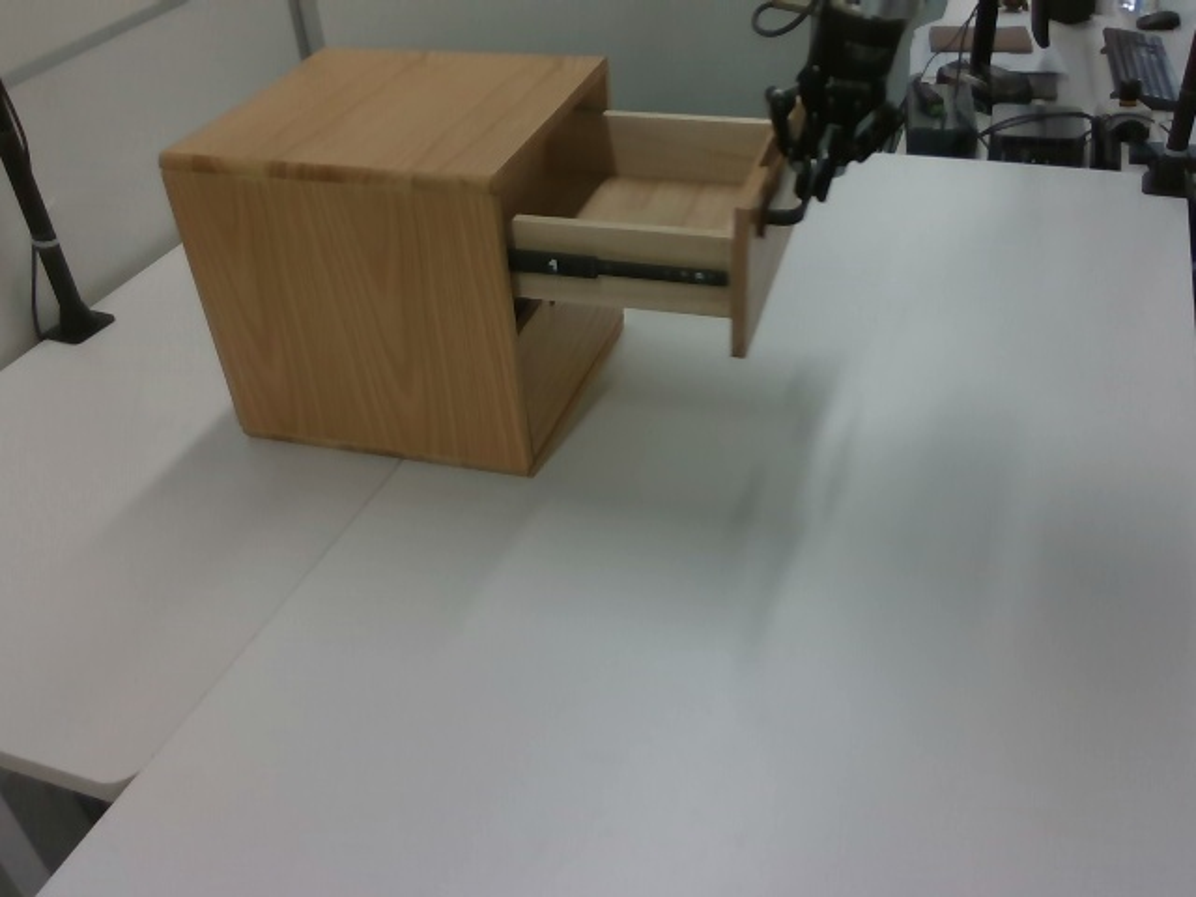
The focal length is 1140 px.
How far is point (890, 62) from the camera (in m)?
1.005
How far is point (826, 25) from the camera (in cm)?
99.1
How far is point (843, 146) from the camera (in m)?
1.066
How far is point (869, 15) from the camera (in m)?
0.974
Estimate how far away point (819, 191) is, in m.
1.103
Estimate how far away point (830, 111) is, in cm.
103.5
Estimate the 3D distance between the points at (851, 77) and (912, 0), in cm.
7.8
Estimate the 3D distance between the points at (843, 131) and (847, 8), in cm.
11.9
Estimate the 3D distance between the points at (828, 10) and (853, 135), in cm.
11.3
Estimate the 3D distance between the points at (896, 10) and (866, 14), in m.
0.025
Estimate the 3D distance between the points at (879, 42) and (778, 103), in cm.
10.1
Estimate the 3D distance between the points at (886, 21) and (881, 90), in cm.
7.1
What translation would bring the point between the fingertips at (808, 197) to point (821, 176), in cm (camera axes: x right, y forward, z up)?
1.1, -0.7, 1.8
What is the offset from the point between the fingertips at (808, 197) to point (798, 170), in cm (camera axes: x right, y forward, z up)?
-1.4, -2.6, 1.9
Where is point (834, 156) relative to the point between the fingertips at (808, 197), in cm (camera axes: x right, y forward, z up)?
1.8, -3.4, 3.1
